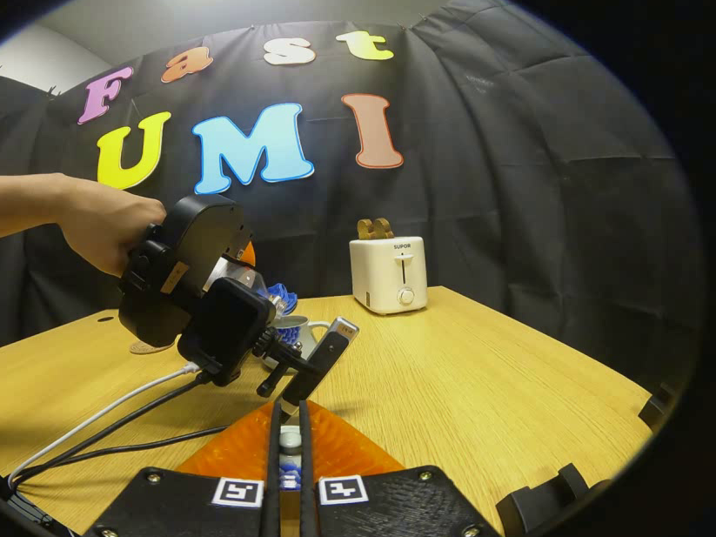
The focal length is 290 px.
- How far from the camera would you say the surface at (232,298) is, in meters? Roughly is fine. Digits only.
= 0.15
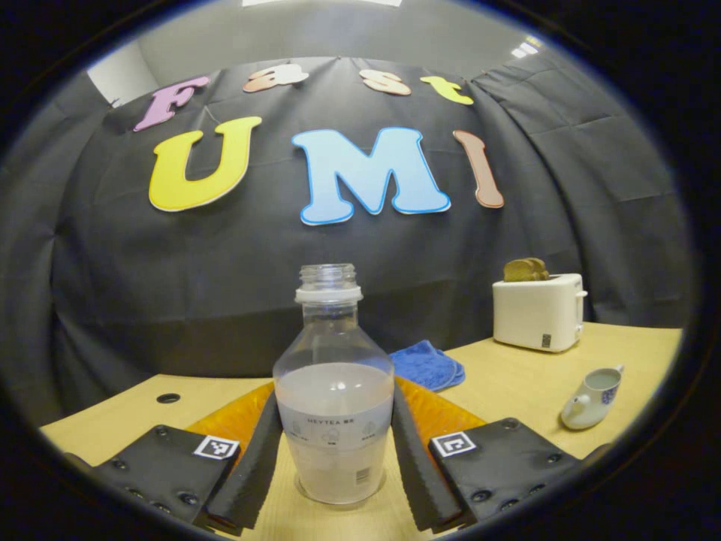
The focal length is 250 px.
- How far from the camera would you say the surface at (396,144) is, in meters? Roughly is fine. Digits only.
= 0.60
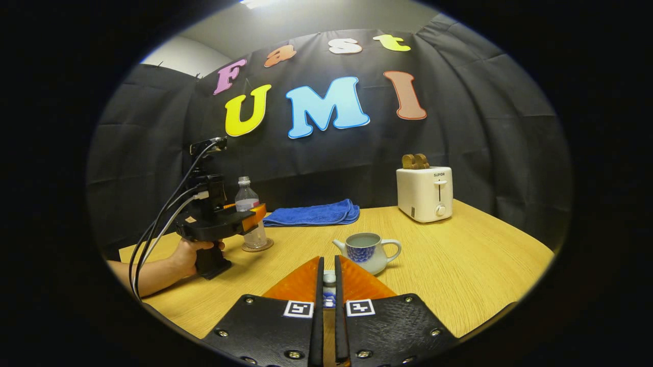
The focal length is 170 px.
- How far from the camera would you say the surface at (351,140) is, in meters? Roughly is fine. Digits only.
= 0.61
